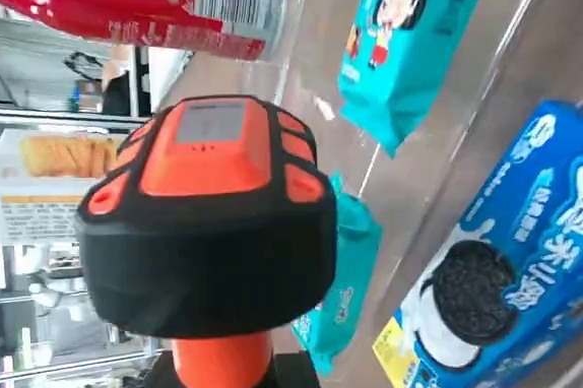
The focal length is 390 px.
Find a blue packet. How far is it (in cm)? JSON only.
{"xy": [403, 39], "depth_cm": 16.9}
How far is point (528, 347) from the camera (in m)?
0.185
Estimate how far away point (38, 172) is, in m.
0.219
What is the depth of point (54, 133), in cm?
27.1
